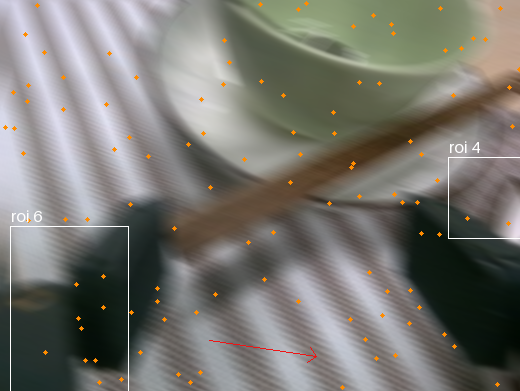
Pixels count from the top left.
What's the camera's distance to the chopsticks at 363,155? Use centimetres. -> 14.6 cm
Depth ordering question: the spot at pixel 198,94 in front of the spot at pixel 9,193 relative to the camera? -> No
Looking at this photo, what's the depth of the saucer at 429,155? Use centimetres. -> 18.9 cm
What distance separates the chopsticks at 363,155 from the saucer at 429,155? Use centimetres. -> 6.3 cm
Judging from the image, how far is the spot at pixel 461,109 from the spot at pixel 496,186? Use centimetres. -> 5.8 cm
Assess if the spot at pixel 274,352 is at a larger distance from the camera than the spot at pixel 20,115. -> No
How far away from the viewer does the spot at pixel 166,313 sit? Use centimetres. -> 13.7 cm
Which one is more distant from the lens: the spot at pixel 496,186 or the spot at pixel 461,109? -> The spot at pixel 496,186
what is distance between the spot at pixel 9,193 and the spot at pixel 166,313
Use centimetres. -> 8.9 cm
